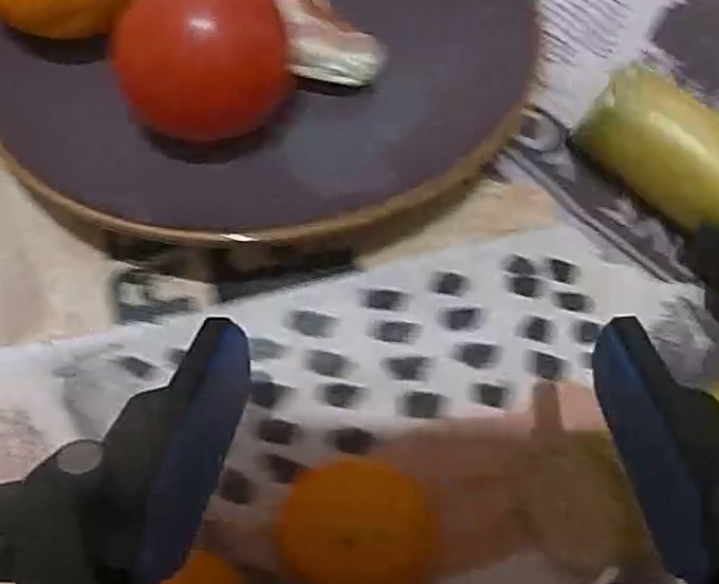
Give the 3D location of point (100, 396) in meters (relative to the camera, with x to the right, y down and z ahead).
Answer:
(-0.068, 0.030, 0.162)

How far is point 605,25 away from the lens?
0.722 feet

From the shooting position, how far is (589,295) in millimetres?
183

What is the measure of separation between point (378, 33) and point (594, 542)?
17.3cm

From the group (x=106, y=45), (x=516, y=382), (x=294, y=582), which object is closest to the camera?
(x=294, y=582)

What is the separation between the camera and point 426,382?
0.168 meters

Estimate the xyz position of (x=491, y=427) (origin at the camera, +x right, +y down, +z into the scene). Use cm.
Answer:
(3.3, 3.6, 16.4)

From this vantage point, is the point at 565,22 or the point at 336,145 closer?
the point at 336,145

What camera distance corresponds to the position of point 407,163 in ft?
0.583

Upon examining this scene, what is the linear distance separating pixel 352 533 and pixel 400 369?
0.051m

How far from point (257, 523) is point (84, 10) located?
15.3cm

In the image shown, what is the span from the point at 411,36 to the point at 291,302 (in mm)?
102

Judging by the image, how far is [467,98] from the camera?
0.620ft

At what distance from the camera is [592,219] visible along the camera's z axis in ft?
0.628

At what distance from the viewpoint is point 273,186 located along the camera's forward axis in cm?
17.6

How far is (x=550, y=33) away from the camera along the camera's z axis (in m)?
0.218

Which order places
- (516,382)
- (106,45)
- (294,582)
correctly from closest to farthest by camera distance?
(294,582) < (516,382) < (106,45)

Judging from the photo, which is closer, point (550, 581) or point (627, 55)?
point (550, 581)

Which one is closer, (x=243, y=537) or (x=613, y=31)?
(x=243, y=537)

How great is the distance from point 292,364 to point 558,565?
8.6 cm

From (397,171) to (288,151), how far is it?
0.033 metres

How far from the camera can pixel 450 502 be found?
156 millimetres

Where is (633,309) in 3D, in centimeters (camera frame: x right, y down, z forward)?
(8.1, 0.8, 18.2)
